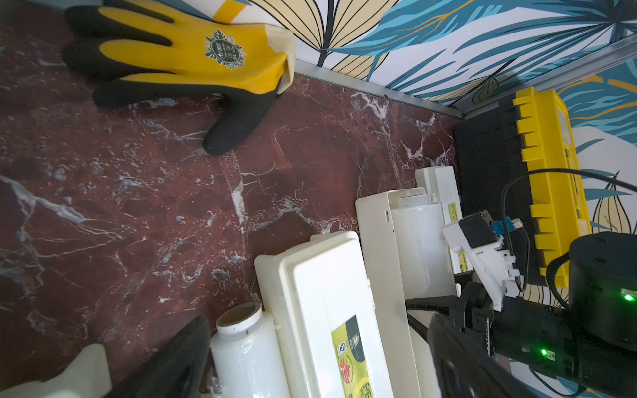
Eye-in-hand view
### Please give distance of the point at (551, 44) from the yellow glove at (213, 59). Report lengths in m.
I get 0.595 meters.

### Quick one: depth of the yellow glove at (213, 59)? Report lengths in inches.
I'd estimate 8.9 inches.

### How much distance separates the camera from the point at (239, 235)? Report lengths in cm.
Looks like 23.9 centimeters.

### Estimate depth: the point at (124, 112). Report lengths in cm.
The point at (124, 112) sits about 19.7 centimeters away.

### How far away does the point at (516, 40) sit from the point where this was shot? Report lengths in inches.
15.4 inches.

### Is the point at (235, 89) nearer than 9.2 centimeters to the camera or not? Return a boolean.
false

